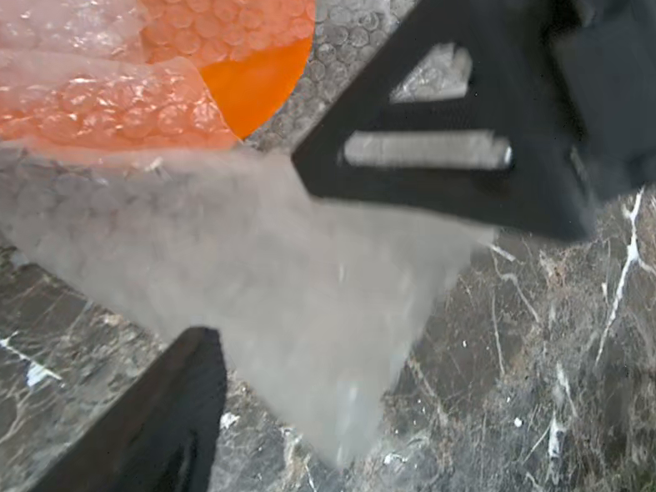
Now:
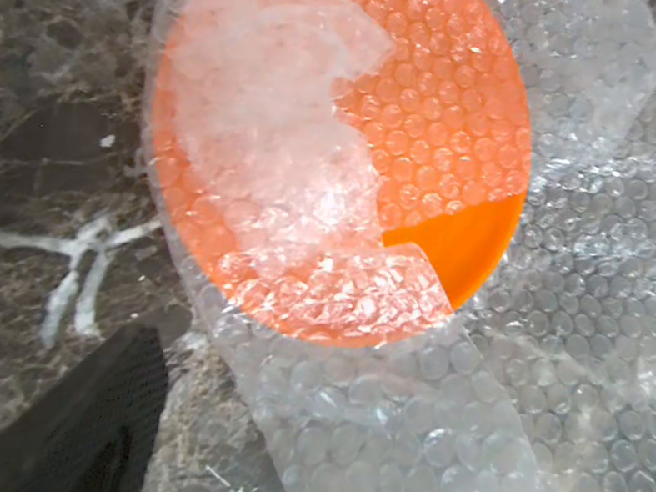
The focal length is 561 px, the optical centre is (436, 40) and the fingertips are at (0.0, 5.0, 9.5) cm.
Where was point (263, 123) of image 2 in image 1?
out of view
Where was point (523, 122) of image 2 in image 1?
out of view
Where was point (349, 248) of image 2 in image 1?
[111, 61]
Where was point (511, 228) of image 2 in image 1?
[297, 72]
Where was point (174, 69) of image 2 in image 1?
out of view
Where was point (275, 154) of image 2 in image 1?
out of view
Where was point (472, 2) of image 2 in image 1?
out of view
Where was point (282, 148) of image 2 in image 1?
out of view
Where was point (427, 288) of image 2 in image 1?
[204, 102]
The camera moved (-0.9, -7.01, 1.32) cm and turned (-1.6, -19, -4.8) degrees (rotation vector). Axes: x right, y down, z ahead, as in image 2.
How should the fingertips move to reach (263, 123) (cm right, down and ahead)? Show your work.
Match in image 1: out of view, so can't triangulate
Depth by eye ~ 18.4 cm
Right of the camera ~ -5.7 cm
Down from the camera ~ 2.5 cm
From the fingertips = (right, down, depth) - fingertips = (-5.7, 2.5, 18.4) - (0.0, 5.0, 9.5) = (-5.7, -2.5, 8.9) cm
Between the fingers? no
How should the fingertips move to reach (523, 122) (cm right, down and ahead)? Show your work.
Match in image 1: out of view, so can't triangulate
Depth by eye ~ 25.1 cm
Right of the camera ~ 3.9 cm
Down from the camera ~ 3.4 cm
From the fingertips = (right, down, depth) - fingertips = (3.9, 3.4, 25.1) - (0.0, 5.0, 9.5) = (3.9, -1.6, 15.6) cm
Between the fingers? no
